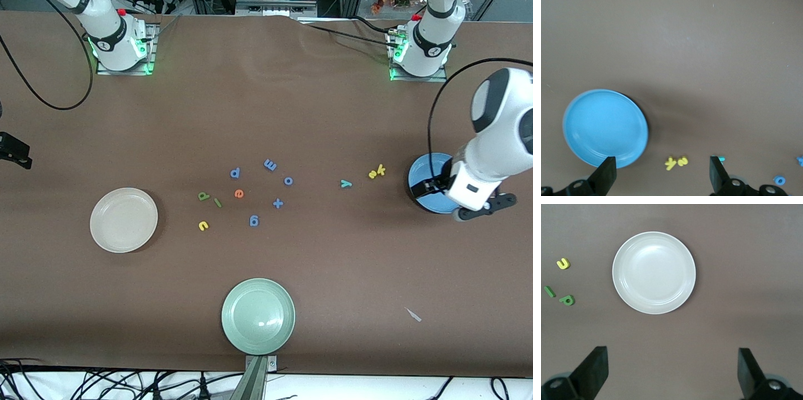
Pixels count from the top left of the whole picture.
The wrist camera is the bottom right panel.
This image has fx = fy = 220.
- the beige plate near (654, 273) relative to gripper: Left 0.071 metres; up 0.013 metres; forward 0.386 metres.
